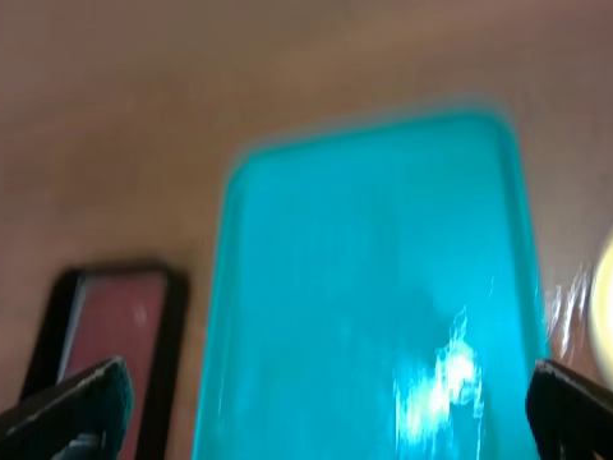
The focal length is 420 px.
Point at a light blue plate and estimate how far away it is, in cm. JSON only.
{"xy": [377, 344], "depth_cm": 36.2}
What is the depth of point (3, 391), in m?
0.53
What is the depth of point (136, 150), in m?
0.61
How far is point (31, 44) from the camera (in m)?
0.61
